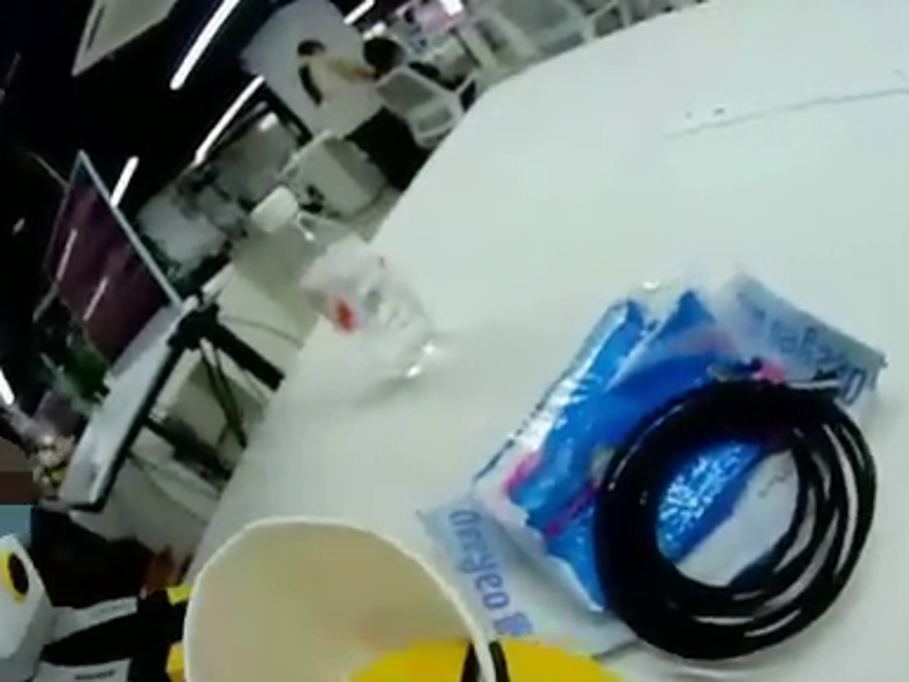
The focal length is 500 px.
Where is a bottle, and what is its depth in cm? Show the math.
Position in the image: (350, 286)
Edge pixels: (316, 311), (374, 253)
Apparent span = √((374 - 316)² + (311 - 253)²) = 82 px
Real span ≈ 6.0 cm
Distance from the camera = focal length · real span / apparent span = 500 · 6.0 / 82 = 36.6 cm
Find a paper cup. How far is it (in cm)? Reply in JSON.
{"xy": [298, 602], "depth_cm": 10.9}
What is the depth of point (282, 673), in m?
0.10
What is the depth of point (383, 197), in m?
3.55
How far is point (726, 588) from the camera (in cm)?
15.5
